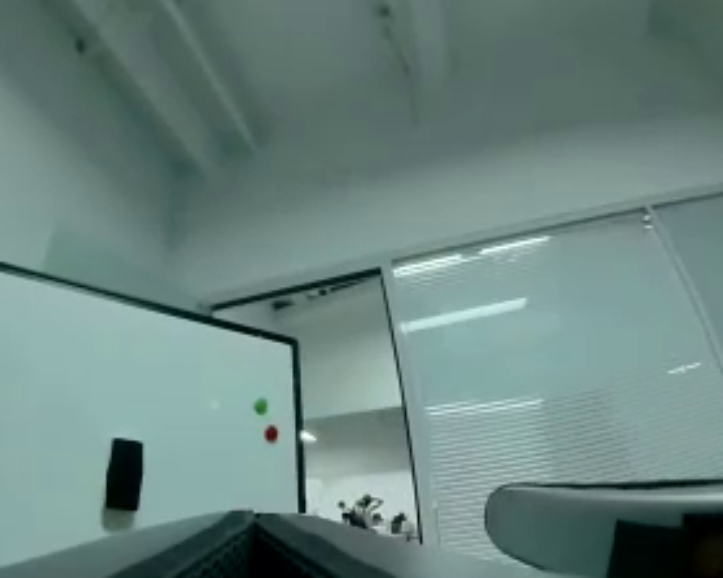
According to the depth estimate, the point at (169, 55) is 1.9 m from the camera.
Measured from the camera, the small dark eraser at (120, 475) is 0.5 m away.
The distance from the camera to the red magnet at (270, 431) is 0.7 m.
